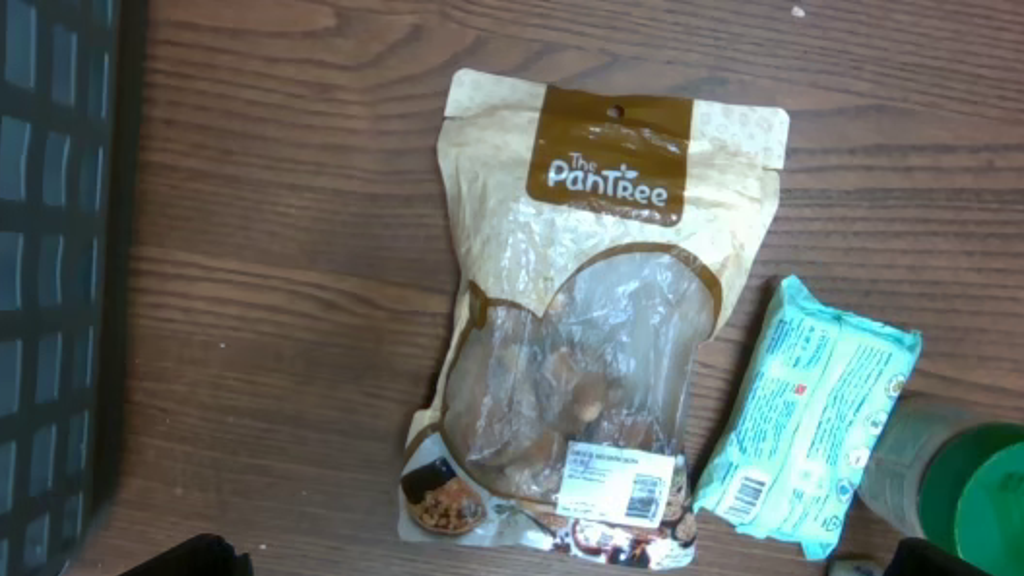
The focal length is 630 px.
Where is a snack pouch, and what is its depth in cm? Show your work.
Pixel: (613, 191)
Endpoints: (560, 549), (617, 97)
Apparent span = √((617 - 560)² + (549 - 97)²) = 456 px
Actual span ≈ 21.4 cm
Distance from the camera = focal length × actual span / apparent span = 630 × 21.4 / 456 = 29.6 cm
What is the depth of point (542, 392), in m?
0.285
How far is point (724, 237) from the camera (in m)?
0.285
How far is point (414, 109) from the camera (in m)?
0.299
